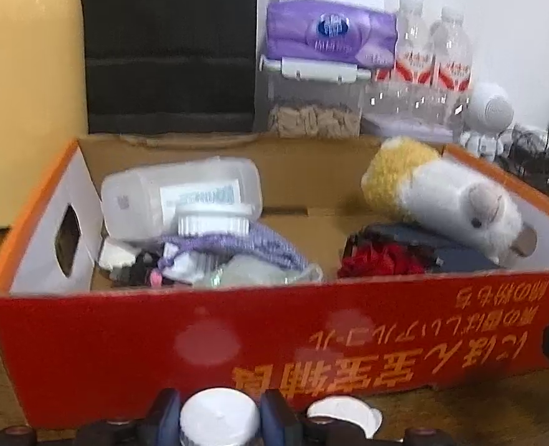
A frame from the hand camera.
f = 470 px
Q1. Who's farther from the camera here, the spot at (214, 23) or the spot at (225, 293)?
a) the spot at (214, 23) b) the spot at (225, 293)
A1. a

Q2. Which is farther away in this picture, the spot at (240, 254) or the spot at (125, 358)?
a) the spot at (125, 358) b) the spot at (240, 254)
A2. b

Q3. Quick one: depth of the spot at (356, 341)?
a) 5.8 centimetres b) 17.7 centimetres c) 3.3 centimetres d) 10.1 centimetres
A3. b

